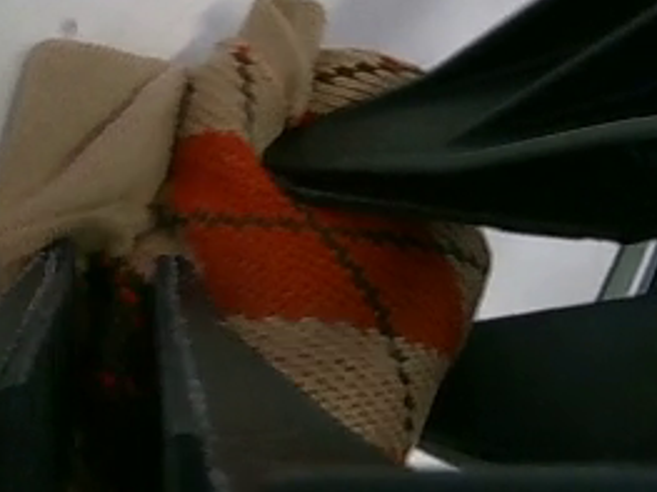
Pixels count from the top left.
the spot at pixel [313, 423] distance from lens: 3.4 inches
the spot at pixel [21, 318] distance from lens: 4.3 inches
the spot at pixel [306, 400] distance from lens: 3.6 inches
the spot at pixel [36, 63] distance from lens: 5.8 inches
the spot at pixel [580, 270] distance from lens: 14.0 inches
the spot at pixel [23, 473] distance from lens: 3.5 inches
